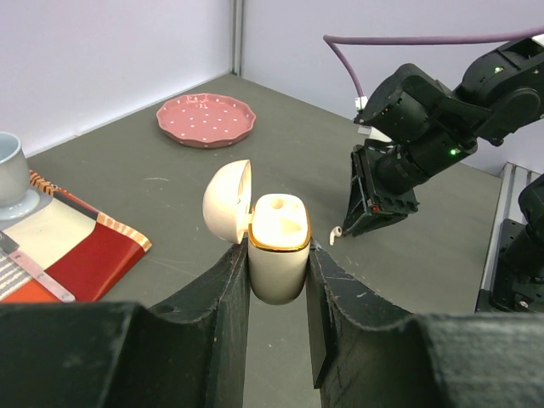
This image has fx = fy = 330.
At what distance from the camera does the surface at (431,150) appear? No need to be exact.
361 mm
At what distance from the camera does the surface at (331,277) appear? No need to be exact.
98 mm
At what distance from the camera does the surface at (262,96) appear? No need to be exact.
822 mm
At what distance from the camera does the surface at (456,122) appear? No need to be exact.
344 mm
